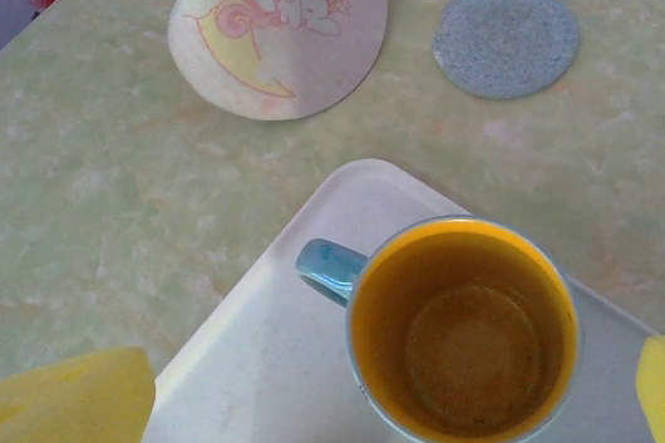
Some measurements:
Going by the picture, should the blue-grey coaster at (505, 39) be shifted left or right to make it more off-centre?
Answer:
right
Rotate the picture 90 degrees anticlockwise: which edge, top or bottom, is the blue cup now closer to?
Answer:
top
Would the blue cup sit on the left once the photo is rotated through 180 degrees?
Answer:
yes
